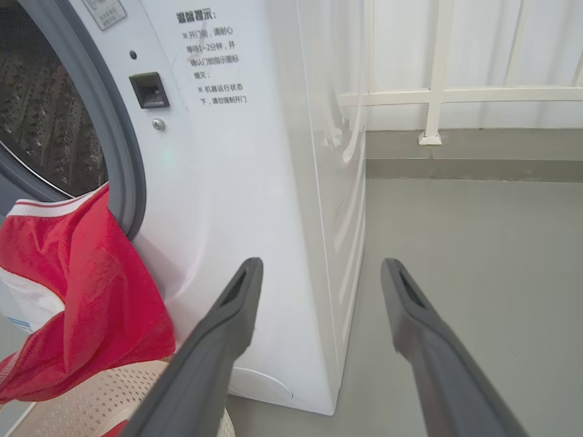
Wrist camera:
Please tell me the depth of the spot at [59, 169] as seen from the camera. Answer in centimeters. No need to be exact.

58 cm

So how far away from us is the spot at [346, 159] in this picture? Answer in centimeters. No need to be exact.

40 cm

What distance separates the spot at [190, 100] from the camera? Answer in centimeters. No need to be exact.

19 cm

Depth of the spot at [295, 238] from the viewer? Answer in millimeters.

232 mm

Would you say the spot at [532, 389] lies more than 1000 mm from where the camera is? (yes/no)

no

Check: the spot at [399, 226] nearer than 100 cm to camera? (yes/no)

yes

